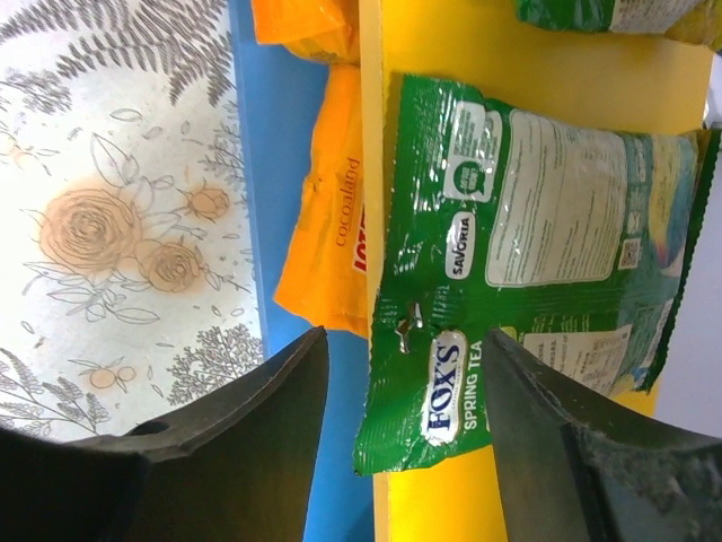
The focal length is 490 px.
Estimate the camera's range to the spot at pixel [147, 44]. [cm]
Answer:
23.9 centimeters.
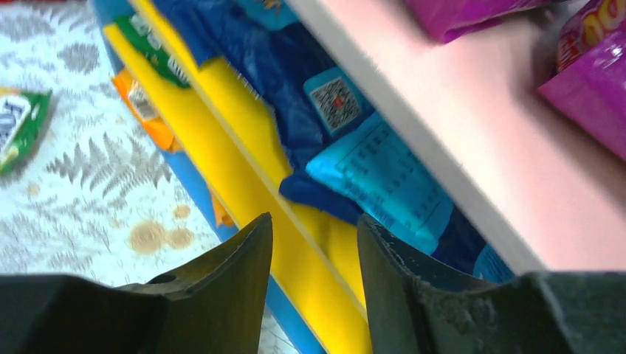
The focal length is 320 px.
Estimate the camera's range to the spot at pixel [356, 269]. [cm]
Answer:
20.9 centimeters.
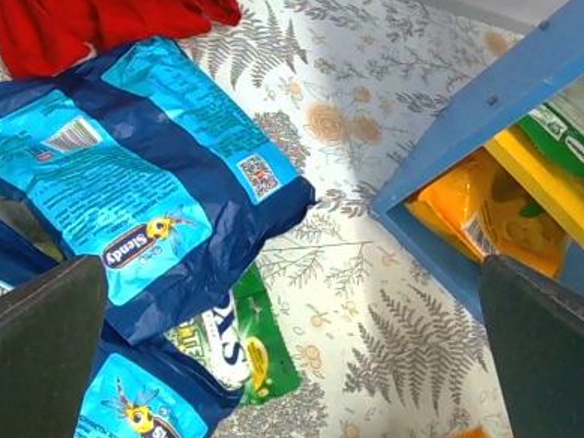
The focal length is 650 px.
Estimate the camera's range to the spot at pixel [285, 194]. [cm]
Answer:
45.0 centimeters.
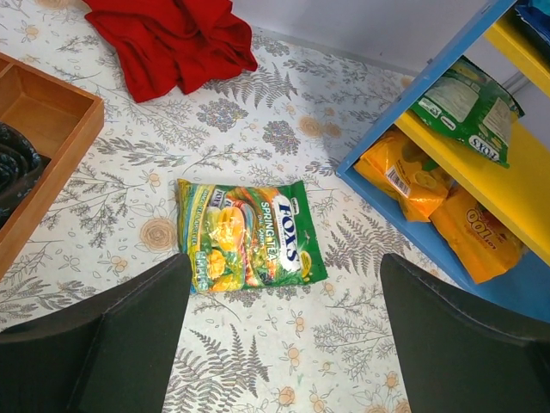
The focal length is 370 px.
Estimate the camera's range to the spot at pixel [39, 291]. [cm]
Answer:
34.8 centimeters.
